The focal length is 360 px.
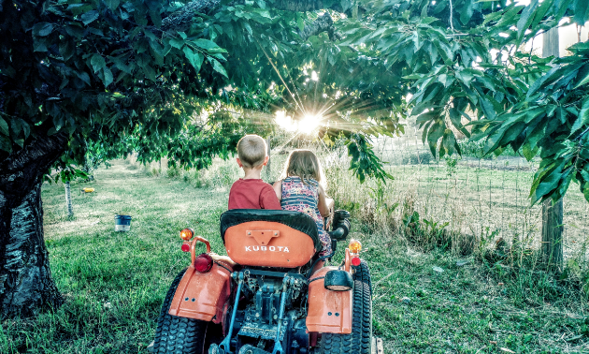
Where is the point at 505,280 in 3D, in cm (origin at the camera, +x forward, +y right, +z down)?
(393, 232, 114)

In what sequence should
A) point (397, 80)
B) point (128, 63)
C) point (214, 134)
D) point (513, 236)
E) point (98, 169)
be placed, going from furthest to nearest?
point (98, 169) > point (214, 134) > point (513, 236) > point (397, 80) > point (128, 63)

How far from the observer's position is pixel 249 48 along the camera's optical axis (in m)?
2.66

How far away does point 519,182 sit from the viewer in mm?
8664

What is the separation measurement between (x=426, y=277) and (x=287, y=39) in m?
3.12

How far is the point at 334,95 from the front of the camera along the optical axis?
3846mm

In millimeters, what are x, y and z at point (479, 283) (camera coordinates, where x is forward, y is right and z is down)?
(3934, 2035, 1169)

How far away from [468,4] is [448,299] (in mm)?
2826

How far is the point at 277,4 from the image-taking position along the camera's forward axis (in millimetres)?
2322

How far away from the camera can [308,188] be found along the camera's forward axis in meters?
2.63

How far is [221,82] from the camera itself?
3.25 meters

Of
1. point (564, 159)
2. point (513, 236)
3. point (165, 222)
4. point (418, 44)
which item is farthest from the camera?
point (165, 222)

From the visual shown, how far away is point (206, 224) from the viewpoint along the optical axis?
714 cm

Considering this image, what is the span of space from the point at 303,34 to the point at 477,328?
2.91 meters

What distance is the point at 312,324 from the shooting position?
1.93m

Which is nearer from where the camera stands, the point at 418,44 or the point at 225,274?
the point at 418,44

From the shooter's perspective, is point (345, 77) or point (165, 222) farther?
point (165, 222)

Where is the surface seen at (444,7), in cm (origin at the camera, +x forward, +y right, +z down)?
(241, 101, -114)

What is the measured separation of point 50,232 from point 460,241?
7046 millimetres

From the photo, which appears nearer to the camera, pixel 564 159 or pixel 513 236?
pixel 564 159

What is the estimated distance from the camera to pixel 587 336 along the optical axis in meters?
2.94

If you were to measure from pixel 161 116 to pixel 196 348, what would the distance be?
181cm

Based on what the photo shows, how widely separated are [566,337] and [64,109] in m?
4.08
